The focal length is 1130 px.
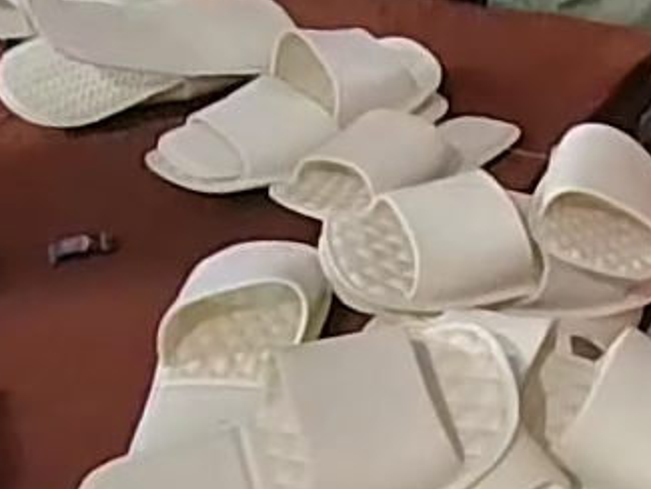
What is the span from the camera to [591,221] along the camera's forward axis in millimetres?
748

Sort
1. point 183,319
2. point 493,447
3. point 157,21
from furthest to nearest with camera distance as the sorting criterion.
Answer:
point 157,21 > point 183,319 > point 493,447

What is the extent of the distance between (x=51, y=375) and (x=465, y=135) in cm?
36.2

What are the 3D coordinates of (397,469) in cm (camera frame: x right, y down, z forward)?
(3.5, 11.0, 55.1)

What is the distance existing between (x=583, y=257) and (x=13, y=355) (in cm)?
37.4

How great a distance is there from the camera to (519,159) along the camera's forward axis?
875 mm

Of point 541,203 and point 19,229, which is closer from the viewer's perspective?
point 541,203

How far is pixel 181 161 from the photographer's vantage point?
87.6 cm

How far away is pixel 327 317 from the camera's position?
735 mm

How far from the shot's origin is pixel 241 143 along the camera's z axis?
34.23 inches

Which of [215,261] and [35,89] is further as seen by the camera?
[35,89]

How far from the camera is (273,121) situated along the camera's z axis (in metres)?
0.869

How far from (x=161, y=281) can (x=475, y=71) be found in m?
0.420

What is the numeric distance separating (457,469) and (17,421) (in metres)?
0.276

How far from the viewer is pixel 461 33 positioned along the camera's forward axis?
1.130 metres

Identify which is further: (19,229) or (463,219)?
(19,229)

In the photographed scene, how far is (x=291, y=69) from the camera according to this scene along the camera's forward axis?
0.917 metres

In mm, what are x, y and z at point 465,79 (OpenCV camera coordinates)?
(131, -154, 1055)

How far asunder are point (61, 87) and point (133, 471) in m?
0.474

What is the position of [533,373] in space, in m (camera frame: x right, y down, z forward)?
(0.121, 0.075, 0.648)

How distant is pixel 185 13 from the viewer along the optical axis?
1037 millimetres

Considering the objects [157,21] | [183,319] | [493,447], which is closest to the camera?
[493,447]

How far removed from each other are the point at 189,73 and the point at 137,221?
206 millimetres
